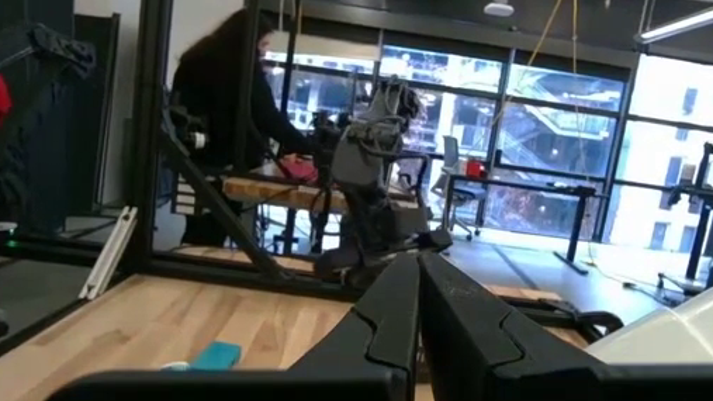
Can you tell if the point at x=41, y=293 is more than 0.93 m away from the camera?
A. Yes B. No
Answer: B. No
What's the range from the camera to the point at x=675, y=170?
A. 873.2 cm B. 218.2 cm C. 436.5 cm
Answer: C. 436.5 cm
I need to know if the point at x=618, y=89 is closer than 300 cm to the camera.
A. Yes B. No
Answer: B. No
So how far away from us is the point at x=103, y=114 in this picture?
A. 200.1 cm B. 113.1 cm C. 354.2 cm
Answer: C. 354.2 cm
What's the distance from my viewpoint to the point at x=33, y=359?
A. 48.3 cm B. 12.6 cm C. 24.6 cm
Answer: A. 48.3 cm
